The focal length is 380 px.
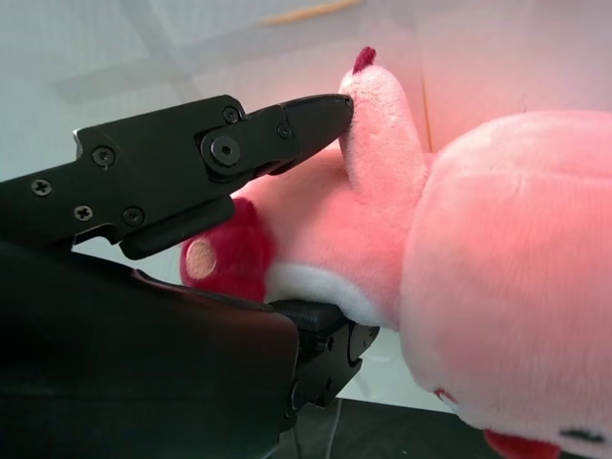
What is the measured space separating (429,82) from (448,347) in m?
0.093

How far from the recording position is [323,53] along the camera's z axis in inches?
5.25

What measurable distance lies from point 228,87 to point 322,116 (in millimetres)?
73

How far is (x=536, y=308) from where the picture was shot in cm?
7.4

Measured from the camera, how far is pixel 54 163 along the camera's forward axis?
0.217m

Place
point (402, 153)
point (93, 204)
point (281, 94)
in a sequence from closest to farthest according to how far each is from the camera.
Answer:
point (93, 204)
point (402, 153)
point (281, 94)

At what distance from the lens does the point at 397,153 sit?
0.101m

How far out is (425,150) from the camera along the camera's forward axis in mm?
154

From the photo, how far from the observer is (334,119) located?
0.100 metres

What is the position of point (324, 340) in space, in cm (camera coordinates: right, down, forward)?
(0.5, 3.1, 10.8)

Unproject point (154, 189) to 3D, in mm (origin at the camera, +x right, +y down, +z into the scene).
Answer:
(-30, -8, 72)

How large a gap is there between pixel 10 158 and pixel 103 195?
0.703ft

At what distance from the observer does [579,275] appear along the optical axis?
0.071 meters

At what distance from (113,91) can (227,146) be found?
12.1 cm

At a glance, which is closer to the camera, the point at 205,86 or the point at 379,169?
the point at 379,169

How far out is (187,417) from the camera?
0.064 meters

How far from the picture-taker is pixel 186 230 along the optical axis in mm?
79

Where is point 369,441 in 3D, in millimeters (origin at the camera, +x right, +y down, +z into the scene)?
(112, 384, 687)

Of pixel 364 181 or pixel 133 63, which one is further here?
pixel 133 63

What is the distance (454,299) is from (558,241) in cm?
2.3

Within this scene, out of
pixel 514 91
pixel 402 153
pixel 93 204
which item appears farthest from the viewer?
pixel 514 91

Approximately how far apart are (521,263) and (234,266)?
0.069 meters

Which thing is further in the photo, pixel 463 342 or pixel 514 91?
pixel 514 91
